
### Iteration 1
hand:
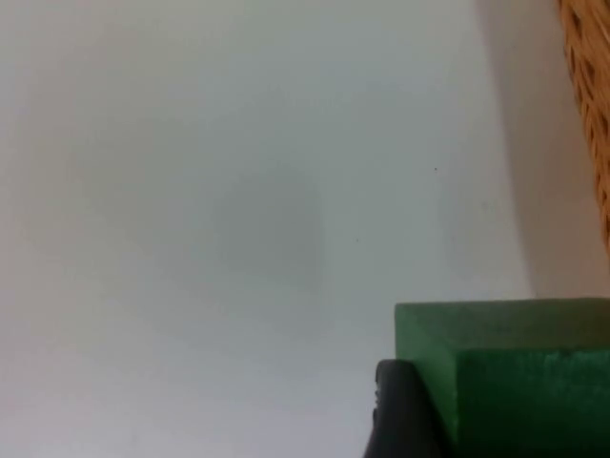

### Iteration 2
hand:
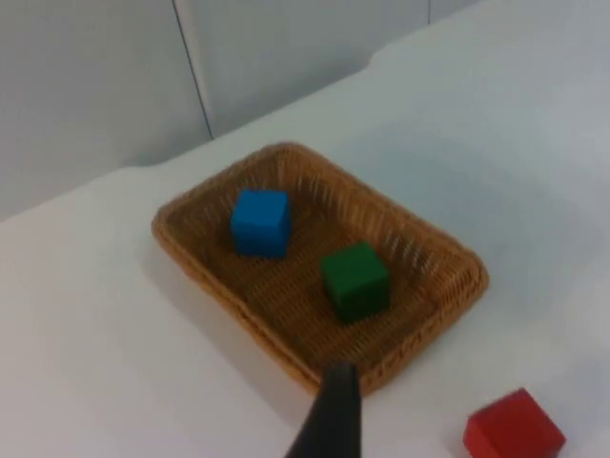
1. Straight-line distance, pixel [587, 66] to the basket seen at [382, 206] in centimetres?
~45 cm.
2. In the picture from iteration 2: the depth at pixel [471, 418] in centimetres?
~43 cm.
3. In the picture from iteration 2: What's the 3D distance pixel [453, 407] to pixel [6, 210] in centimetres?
~55 cm.
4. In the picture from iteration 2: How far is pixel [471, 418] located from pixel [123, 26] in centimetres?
~54 cm.
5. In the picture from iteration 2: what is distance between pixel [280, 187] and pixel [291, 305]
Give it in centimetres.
~16 cm.
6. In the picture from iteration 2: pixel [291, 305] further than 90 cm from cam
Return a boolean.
False
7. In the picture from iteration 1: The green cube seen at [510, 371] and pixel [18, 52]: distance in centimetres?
~27 cm.
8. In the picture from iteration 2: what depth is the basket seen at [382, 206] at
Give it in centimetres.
~57 cm.
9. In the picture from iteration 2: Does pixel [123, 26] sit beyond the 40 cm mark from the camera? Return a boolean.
True
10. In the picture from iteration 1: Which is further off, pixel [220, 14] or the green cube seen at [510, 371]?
Pixel [220, 14].
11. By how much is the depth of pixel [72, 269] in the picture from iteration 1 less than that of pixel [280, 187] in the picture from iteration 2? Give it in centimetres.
40 cm.
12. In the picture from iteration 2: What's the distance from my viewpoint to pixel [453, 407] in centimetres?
~49 cm.
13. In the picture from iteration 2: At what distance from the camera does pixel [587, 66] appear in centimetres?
~82 cm.
